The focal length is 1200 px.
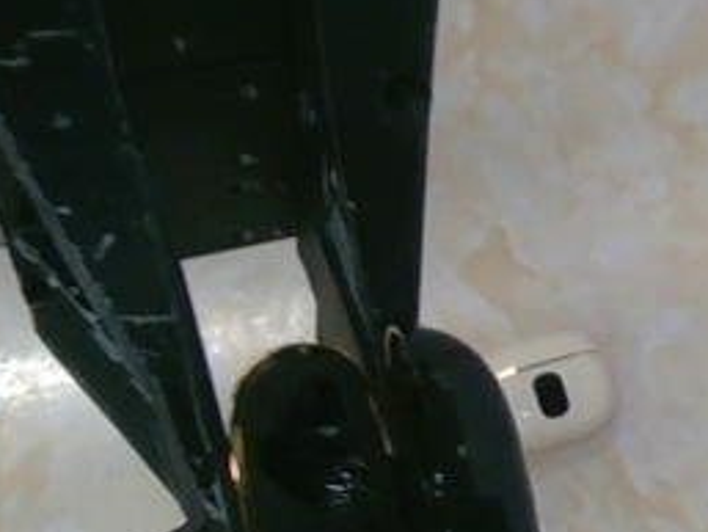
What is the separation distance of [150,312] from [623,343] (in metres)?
0.34

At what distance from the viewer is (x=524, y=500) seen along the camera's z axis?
0.550 ft

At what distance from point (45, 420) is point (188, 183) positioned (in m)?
0.29

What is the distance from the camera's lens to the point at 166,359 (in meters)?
0.19

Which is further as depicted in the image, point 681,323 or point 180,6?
point 681,323

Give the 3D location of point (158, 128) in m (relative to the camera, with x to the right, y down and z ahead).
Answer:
(-0.032, -0.023, 0.221)

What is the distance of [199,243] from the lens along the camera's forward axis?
9.75 inches

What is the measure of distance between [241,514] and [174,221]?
72 millimetres

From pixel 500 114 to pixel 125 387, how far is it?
1.180 ft

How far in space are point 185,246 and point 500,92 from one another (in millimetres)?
329

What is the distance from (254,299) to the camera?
51.9 centimetres

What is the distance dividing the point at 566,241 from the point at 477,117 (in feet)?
0.23

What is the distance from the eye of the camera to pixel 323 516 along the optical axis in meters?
0.18

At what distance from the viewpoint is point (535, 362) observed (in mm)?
475

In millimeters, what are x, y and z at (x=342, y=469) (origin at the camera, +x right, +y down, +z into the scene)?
(-1, 30, 178)

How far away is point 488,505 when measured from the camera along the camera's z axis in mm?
165

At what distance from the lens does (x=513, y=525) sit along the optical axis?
6.50 inches

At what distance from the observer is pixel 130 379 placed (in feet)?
0.69

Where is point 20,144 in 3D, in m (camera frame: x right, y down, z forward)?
(-0.045, -0.016, 0.181)
